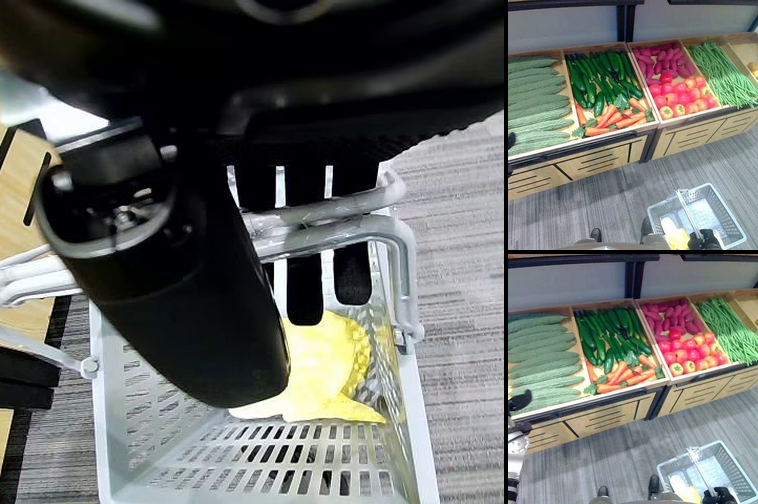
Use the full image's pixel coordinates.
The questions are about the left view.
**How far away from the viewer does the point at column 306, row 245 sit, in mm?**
95 mm.

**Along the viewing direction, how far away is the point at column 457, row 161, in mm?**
713 mm.

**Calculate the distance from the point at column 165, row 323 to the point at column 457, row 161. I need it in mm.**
853 mm.

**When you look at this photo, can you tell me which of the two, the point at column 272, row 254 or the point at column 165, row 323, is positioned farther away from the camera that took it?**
The point at column 272, row 254.

